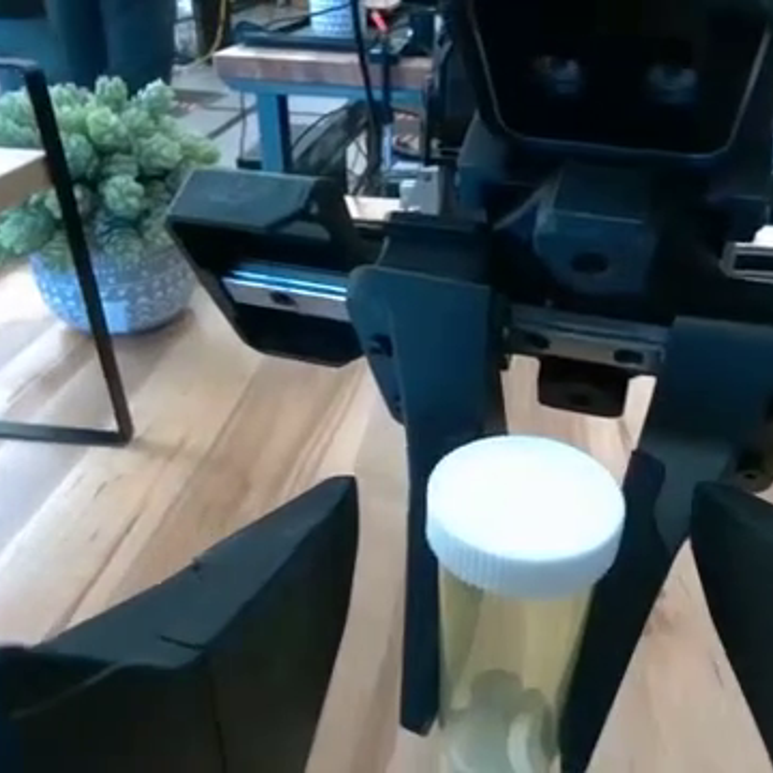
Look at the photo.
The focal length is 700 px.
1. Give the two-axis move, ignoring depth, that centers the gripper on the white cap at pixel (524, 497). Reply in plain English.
Approximately 0.3 centimeters to the left and 0.9 centimeters up.
